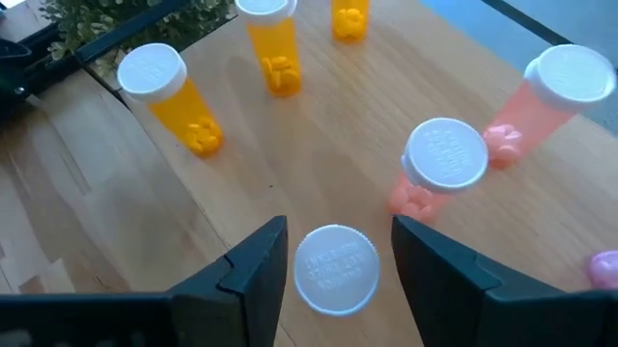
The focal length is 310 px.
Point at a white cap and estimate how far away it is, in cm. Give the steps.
Location: (338, 260)
Edges: (336, 225), (336, 315)
Span in pixels = 315 - 225 = 90 px
True span ≈ 2.6 cm
Distance = focal length × true span / span in pixels = 310 × 2.6 / 90 = 9.0 cm
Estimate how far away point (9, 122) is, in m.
0.382
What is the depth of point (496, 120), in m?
0.158
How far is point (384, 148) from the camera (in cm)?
17.3
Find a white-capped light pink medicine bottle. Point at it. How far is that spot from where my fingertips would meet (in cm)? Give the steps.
Where the fingertips would meet: at (345, 227), depth ≈ 10.9 cm
White-capped light pink medicine bottle: at (570, 76), depth ≈ 11.2 cm
Forward = object depth - fingertip depth = 11.2 - 10.9 = 0.3 cm
Right of the fingertips ≈ 8.2 cm
Down from the fingertips ≈ -5.4 cm
Total distance = √(forward² + right² + down²) = √(0.3² + 8.2² + (-5.4)²) = 9.8 cm
